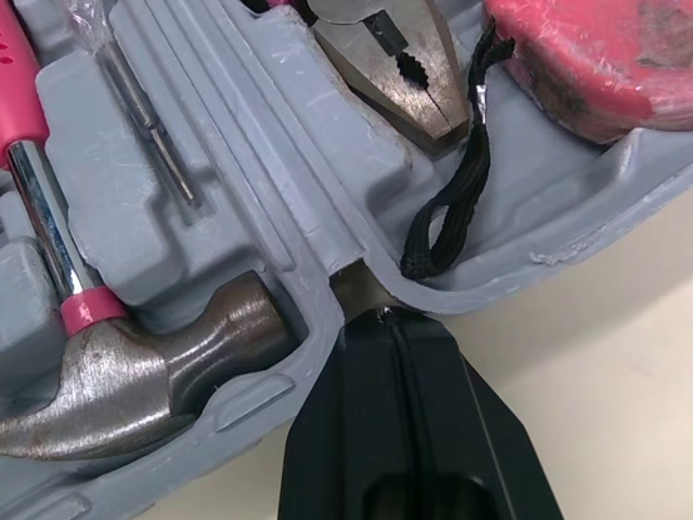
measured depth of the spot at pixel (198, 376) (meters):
0.090
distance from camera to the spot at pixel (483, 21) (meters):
0.113
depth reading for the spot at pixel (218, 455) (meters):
0.085
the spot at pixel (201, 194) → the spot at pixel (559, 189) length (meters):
0.073
